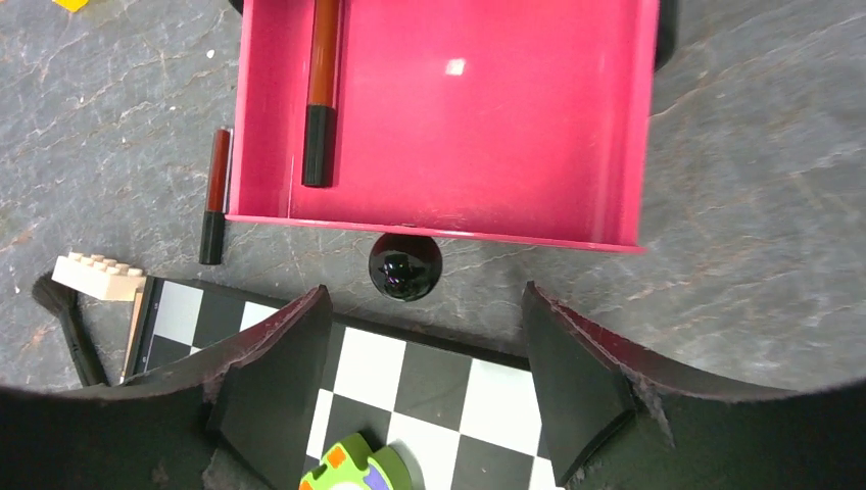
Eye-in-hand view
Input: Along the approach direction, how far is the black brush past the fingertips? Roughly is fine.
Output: 116 millimetres
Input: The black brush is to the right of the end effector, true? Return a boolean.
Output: False
